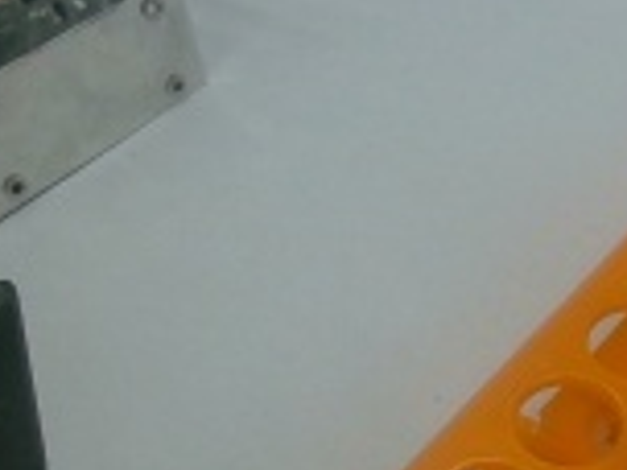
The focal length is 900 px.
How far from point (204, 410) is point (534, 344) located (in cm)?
9.9

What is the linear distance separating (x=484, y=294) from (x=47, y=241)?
0.469 feet

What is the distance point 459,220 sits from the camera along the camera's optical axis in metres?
0.267

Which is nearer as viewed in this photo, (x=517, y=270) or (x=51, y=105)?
(x=517, y=270)

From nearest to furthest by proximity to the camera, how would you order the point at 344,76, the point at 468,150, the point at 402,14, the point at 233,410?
the point at 233,410 → the point at 468,150 → the point at 344,76 → the point at 402,14

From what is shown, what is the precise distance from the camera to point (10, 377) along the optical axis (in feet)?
0.254

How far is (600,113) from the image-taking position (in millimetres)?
293

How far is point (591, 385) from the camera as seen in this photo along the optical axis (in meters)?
0.152

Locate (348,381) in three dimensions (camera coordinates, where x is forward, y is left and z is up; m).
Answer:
(0.228, -0.009, -0.038)

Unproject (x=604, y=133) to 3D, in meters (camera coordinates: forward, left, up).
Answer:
(0.285, -0.094, 0.033)

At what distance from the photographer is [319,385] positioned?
9.03 inches

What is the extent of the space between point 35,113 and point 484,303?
0.526 ft

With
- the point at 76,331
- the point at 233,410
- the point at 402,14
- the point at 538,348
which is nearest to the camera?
the point at 538,348

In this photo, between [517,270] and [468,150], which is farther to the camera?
[468,150]

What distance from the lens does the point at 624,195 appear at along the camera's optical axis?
0.261 m

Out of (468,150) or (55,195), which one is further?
(55,195)

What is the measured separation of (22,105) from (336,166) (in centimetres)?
10.1

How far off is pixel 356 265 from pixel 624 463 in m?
0.130

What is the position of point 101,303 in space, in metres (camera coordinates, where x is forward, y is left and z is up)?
(0.270, 0.061, -0.021)

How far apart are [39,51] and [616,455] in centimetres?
22.8

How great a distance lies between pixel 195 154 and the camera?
0.318m

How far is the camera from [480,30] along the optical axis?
347 millimetres

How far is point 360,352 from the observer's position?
0.770 feet
